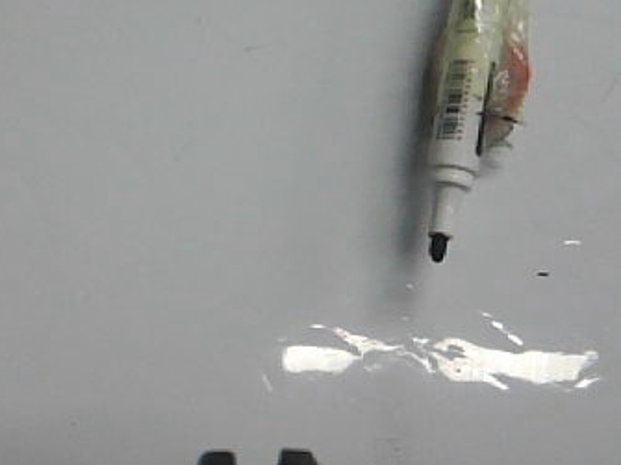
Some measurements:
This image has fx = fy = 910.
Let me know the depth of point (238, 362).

26.9 cm

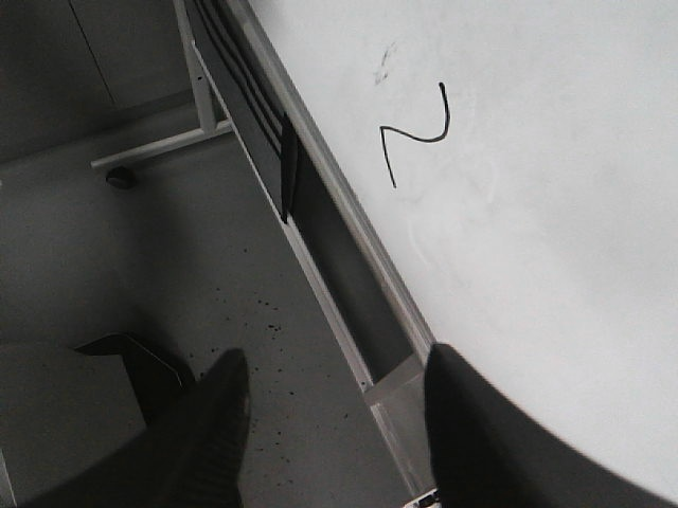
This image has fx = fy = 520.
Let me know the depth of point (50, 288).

120.1 cm

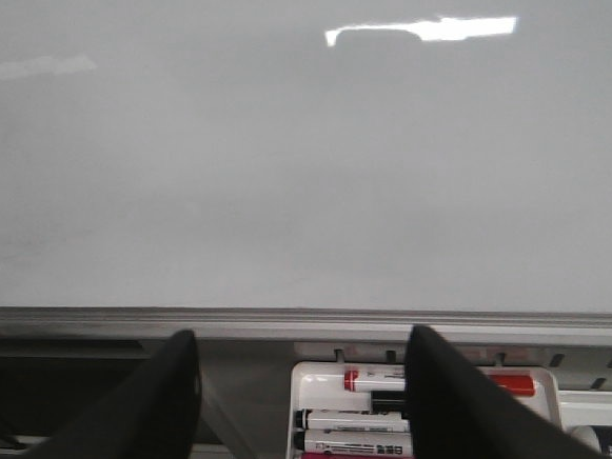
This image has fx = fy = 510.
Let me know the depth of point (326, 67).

24.0 cm

